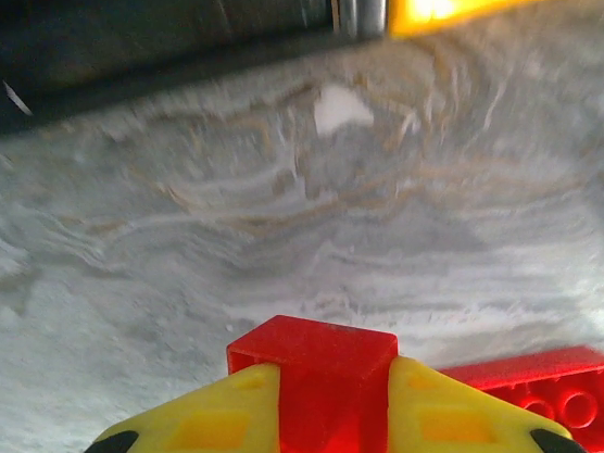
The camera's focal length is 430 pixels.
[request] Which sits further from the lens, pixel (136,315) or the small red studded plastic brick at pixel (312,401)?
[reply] pixel (136,315)
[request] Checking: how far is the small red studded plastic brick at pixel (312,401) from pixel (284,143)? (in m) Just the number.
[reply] 0.097
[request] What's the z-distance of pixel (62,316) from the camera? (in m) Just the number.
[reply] 0.156
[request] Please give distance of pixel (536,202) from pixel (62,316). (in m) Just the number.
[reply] 0.181
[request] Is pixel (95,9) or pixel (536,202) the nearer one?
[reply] pixel (95,9)
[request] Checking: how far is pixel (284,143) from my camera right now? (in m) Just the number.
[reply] 0.156
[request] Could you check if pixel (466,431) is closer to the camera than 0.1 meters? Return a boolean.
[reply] True
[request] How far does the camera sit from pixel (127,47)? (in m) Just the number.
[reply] 0.116
